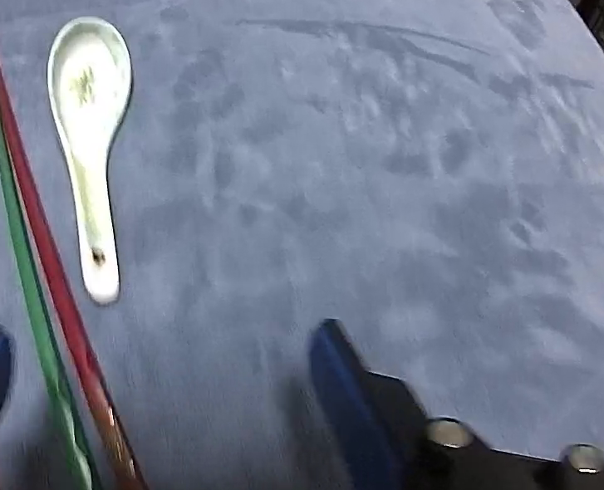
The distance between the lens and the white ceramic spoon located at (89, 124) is 189 mm.
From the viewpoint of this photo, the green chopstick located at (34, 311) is 159 mm away.
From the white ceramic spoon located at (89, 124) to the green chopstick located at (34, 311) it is 79 mm.
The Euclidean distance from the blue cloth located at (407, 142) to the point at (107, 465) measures 172 mm.
